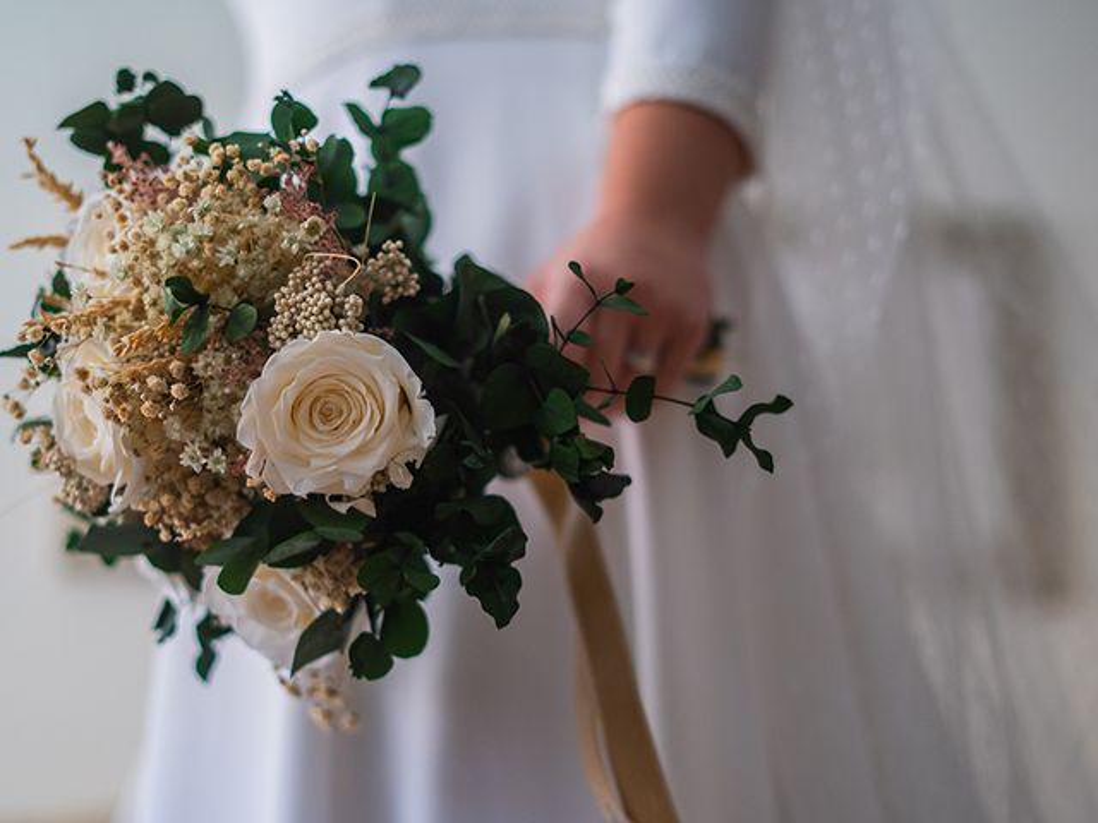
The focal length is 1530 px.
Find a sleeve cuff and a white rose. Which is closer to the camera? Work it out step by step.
Sleeve cuff: pixel (692, 93), depth ≈ 69.4 cm
White rose: pixel (335, 419), depth ≈ 49.8 cm
Comparison: 49.8 < 69.4
Answer: white rose
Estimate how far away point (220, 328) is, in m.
0.52
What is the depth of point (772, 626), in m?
0.70
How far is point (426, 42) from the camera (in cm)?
75.3
